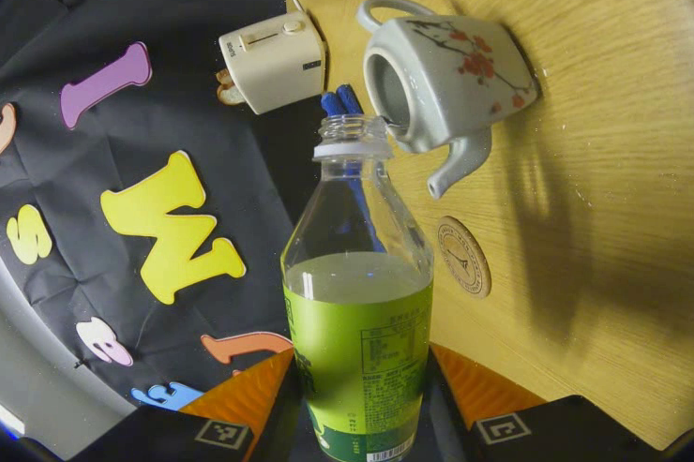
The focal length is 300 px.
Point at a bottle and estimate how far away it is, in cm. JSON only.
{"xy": [355, 261], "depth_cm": 9.4}
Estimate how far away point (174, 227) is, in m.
0.55
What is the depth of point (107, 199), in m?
0.51
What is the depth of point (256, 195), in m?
0.57
